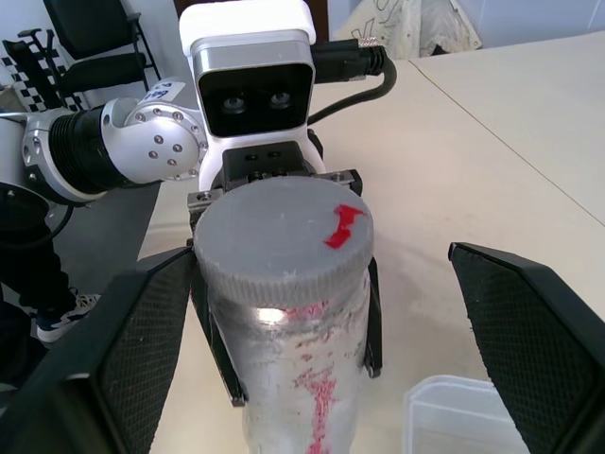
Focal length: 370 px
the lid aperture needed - 1.7 in.
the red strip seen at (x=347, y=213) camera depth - 3.8 in.
